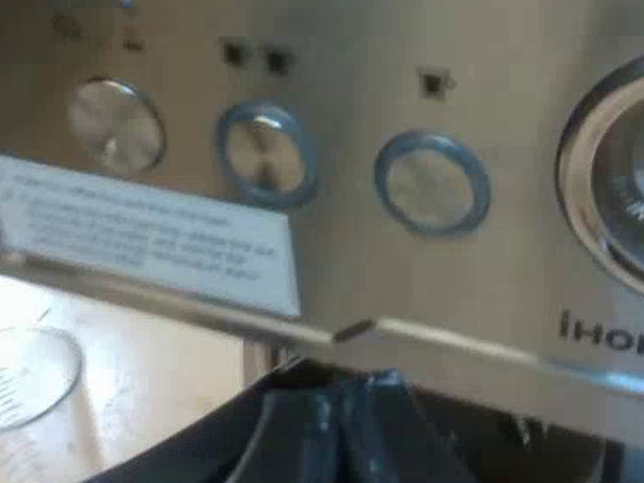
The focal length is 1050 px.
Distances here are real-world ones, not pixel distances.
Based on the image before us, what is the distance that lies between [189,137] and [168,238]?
0.026 metres

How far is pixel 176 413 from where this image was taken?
503mm

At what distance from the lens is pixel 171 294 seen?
21.4 cm

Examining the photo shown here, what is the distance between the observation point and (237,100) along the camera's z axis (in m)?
0.177

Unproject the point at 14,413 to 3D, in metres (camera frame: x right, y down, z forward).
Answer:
(-0.113, 0.063, 0.392)

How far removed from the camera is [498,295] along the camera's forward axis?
0.591ft

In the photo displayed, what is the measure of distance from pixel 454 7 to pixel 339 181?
40 millimetres

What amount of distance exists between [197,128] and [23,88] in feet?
0.119

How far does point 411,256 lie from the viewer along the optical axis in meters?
0.182

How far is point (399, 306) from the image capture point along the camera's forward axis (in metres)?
0.191

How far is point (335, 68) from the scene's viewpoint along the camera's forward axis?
0.166 metres

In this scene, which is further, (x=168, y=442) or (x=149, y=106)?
(x=168, y=442)

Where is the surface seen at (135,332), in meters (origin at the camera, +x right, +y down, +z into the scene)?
(-0.097, 0.047, 0.549)

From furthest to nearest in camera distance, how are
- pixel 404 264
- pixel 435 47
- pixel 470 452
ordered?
pixel 470 452 > pixel 404 264 > pixel 435 47

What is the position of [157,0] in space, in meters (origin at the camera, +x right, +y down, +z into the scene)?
(-0.027, -0.039, 0.172)

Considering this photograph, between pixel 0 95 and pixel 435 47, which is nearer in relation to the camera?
pixel 435 47

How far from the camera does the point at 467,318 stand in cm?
18.6

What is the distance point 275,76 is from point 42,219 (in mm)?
70

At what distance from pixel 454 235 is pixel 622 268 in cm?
2.7

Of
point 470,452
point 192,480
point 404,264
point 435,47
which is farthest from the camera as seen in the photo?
point 470,452

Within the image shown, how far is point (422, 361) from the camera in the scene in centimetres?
19.7

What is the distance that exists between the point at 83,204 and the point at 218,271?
3.0cm
